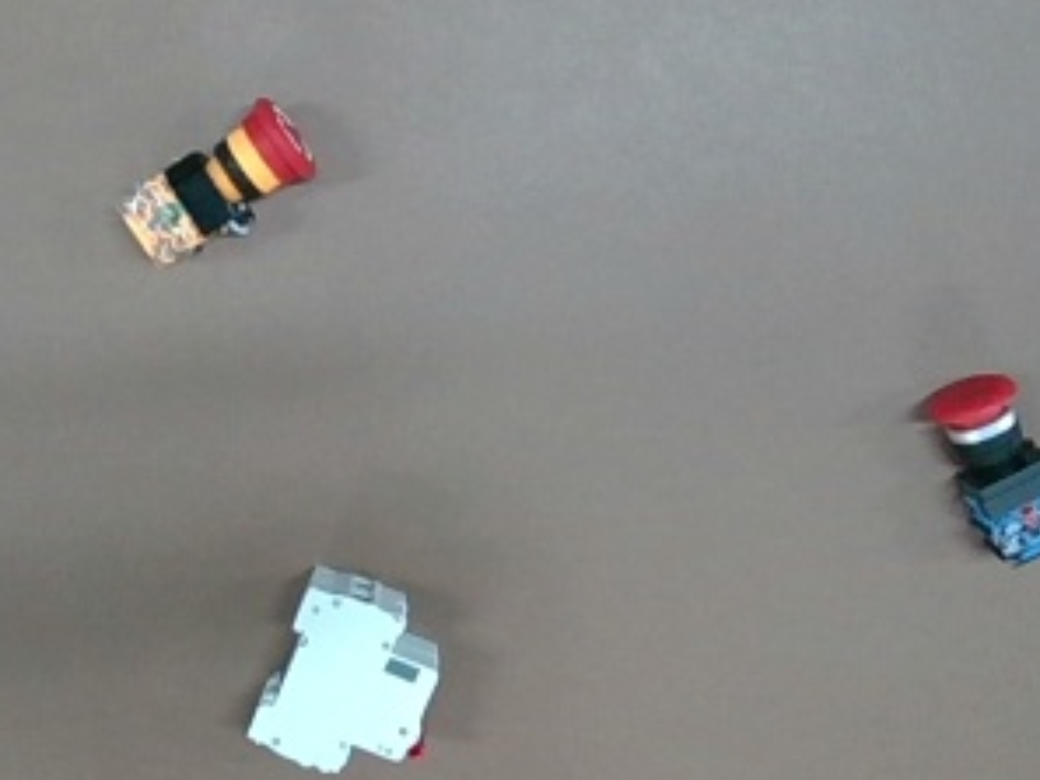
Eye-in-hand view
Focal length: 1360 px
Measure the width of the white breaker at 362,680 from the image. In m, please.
Looks like 0.061 meters.

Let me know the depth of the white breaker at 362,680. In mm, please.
Somewhere near 576 millimeters.

